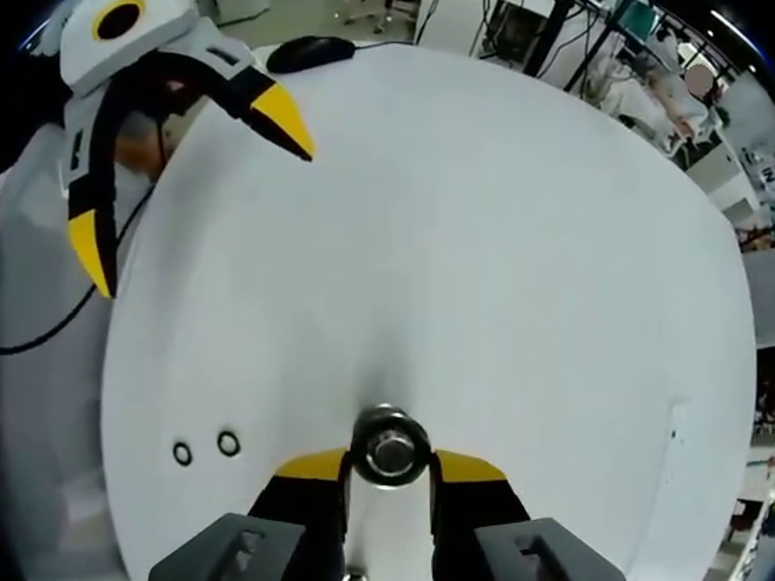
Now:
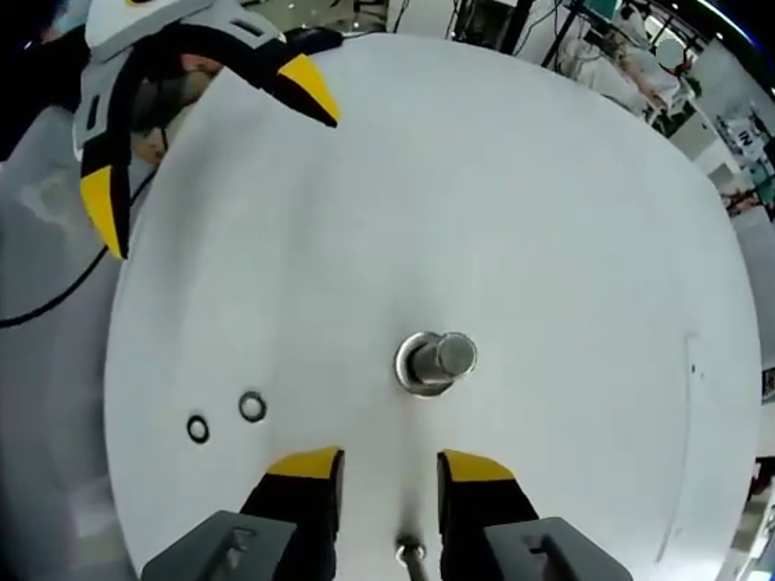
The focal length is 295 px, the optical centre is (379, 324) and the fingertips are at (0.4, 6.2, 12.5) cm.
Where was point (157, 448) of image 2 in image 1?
[147, 464]
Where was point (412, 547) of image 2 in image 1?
[356, 576]
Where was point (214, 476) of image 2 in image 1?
[196, 495]
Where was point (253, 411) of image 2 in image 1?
[229, 447]
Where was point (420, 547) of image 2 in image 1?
[364, 576]
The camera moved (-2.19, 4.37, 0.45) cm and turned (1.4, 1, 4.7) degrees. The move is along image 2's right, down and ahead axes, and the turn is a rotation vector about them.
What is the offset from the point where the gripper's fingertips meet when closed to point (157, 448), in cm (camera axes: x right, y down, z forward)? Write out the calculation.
In image 1: (147, 464)
Lens distortion: too large to triangulate
Estimated depth ≈ 15.0 cm
Right of the camera ≈ -15.7 cm
Down from the camera ≈ 8.8 cm
Offset = (right, down, depth) - fingertips = (-15.7, 8.8, 15.0) - (0.4, 6.2, 12.5) = (-16.1, 2.6, 2.5) cm
Between the fingers? no
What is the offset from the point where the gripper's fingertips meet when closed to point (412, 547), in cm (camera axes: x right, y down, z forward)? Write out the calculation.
In image 1: (356, 576)
Lens distortion: too large to triangulate
Estimated depth ≈ 14.2 cm
Right of the camera ≈ 2.0 cm
Down from the camera ≈ 13.6 cm
Offset = (right, down, depth) - fingertips = (2.0, 13.6, 14.2) - (0.4, 6.2, 12.5) = (1.6, 7.4, 1.7) cm
Between the fingers? no
